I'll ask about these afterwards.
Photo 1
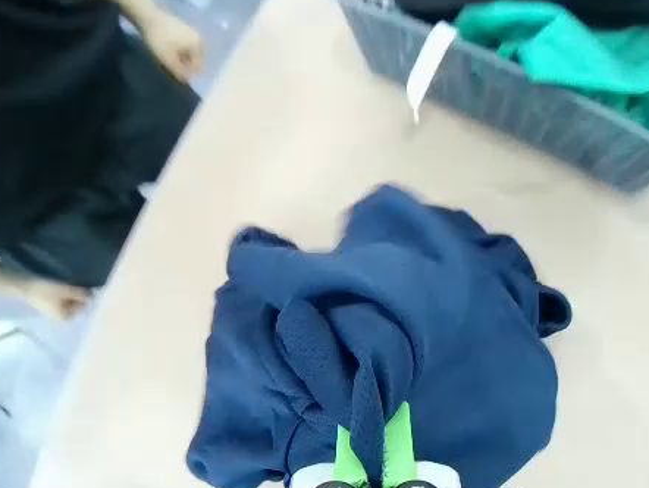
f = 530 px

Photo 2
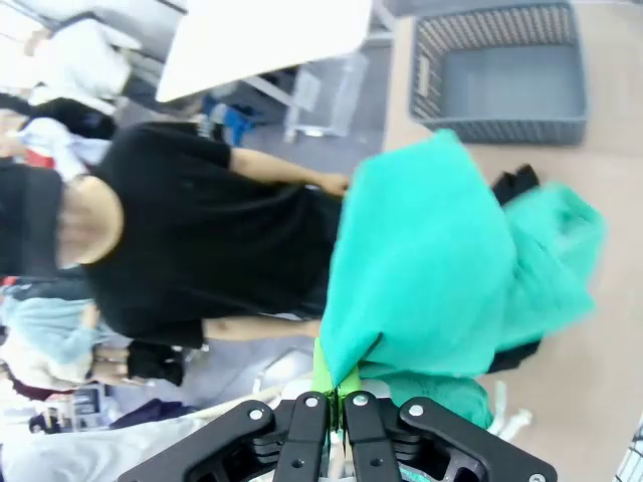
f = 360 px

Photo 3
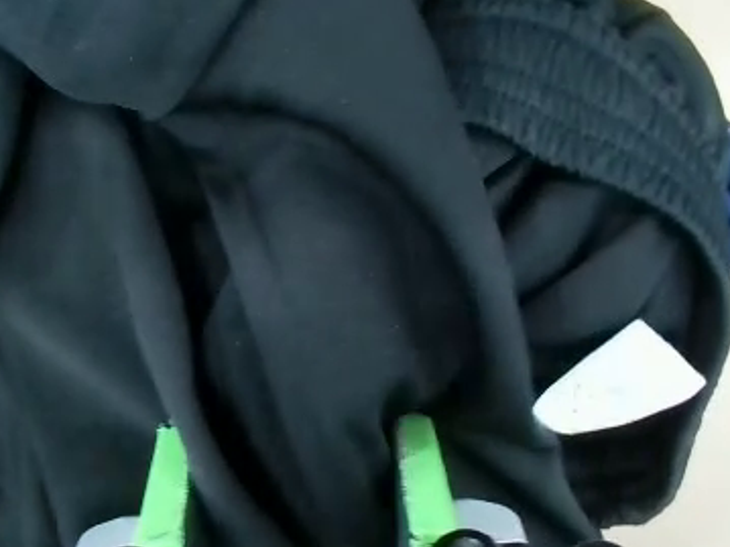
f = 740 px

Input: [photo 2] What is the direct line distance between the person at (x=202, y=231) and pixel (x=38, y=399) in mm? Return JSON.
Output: {"result_mm": 3035}
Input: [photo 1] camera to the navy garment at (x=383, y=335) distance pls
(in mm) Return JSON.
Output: {"result_mm": 123}
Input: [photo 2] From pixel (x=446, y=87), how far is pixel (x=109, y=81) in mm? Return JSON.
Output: {"result_mm": 2647}
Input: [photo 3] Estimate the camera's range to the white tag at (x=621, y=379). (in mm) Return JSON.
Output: {"result_mm": 143}
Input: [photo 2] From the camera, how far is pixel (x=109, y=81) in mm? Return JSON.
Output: {"result_mm": 2255}
